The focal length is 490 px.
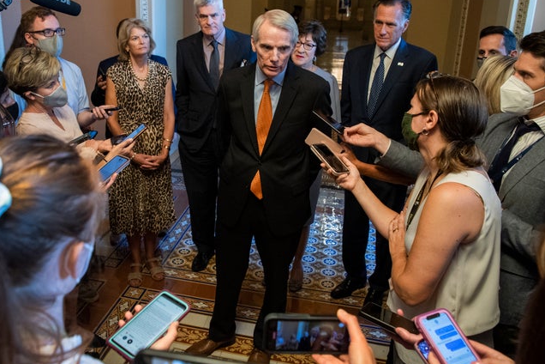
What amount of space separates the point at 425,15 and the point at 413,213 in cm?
743

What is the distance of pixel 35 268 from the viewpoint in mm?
931

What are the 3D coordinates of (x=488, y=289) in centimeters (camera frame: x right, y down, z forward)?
(75, 37, 171)

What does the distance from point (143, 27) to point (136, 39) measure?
4.4 inches

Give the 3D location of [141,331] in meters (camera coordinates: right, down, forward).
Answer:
(-0.38, 0.44, 1.41)

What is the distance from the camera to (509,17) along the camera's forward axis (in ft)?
15.6

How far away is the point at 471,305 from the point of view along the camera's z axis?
1.71m

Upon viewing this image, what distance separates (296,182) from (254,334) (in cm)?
97

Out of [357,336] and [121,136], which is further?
[121,136]

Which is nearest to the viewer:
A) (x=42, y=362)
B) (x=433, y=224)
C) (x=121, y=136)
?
(x=42, y=362)

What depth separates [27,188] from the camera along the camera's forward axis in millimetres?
901

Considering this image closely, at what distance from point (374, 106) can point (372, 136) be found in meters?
0.95

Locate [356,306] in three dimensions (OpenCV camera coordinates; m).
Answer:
(0.59, 0.87, 3.45)

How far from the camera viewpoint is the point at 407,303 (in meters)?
1.75

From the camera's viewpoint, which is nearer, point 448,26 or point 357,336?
point 357,336

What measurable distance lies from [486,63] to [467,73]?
4.94m

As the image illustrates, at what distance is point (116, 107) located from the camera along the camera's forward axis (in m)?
2.98

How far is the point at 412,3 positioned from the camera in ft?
27.4

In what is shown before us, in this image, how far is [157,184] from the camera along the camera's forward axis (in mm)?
3495

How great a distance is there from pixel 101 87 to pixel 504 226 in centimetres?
276

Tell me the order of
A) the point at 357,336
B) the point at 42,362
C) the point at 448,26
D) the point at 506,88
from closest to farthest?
the point at 42,362 → the point at 357,336 → the point at 506,88 → the point at 448,26

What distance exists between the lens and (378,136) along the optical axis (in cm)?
243

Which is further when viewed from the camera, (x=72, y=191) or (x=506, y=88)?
(x=506, y=88)
